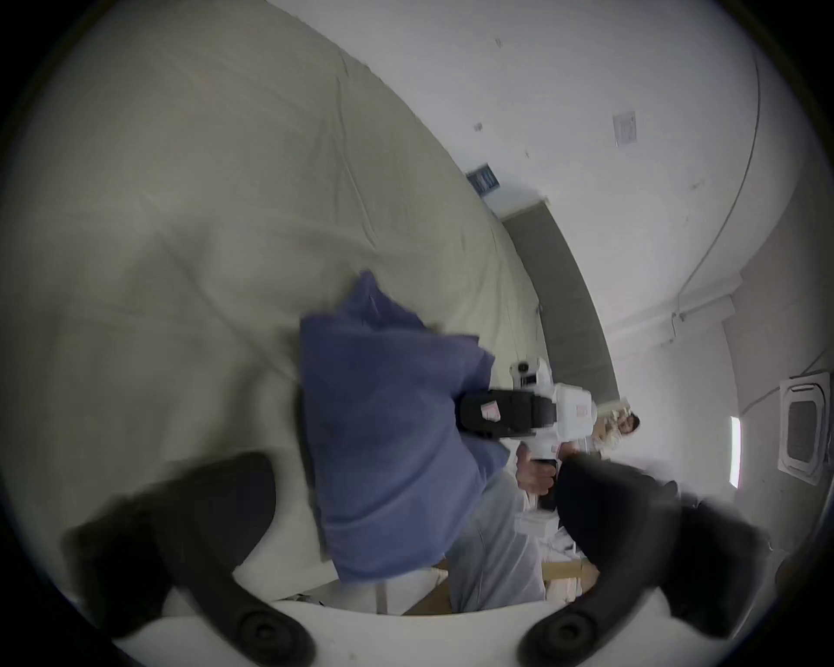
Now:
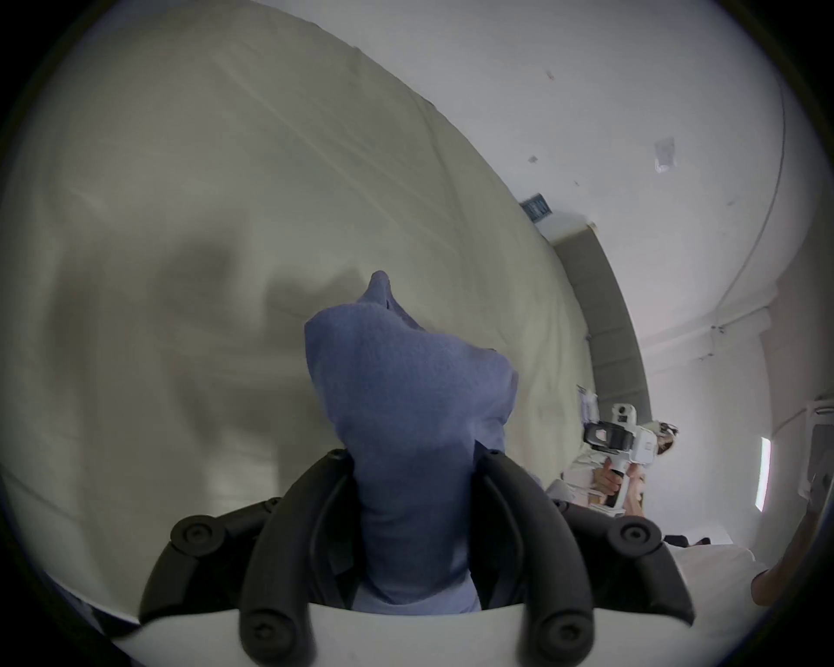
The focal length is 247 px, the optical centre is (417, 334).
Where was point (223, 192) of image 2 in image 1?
out of view
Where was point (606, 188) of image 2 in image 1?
[560, 159]
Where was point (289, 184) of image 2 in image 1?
out of view
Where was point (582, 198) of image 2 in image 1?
[534, 169]
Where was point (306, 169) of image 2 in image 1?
out of view
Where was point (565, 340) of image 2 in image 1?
[506, 302]
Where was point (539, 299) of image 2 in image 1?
[463, 237]
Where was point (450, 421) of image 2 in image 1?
moved
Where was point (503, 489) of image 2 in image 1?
on the gripper
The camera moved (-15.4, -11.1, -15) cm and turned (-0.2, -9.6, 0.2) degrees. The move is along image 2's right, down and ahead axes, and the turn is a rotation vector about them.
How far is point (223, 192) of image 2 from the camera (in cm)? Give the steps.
Match in image 1: out of view, so can't triangulate
Estimated depth: about 12.8 cm
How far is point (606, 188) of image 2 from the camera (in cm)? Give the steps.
Match in image 1: (560, 159)
Lens distortion: too large to triangulate
Estimated depth: about 94.0 cm
